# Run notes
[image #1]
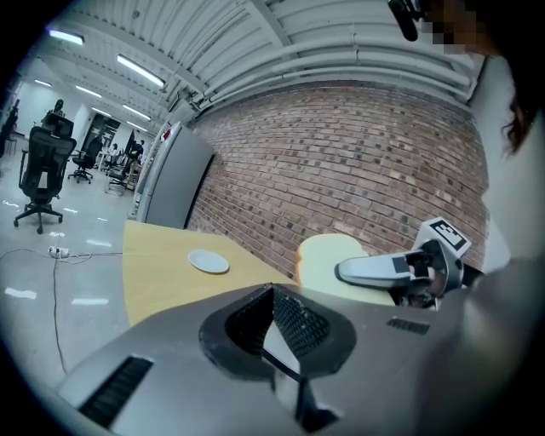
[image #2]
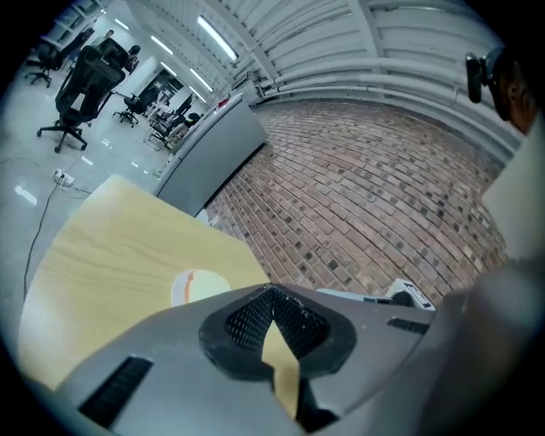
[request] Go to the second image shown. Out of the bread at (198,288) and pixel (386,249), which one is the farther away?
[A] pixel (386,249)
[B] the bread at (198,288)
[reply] A
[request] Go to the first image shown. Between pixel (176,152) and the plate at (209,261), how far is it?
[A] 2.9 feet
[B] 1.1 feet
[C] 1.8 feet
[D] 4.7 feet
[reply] D
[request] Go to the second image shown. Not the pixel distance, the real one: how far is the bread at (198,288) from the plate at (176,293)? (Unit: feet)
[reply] 0.2 feet
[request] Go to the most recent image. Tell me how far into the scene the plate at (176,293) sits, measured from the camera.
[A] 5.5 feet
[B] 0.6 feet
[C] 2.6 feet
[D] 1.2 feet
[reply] B
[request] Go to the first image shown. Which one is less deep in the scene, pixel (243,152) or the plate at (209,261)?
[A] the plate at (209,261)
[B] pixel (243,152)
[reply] A
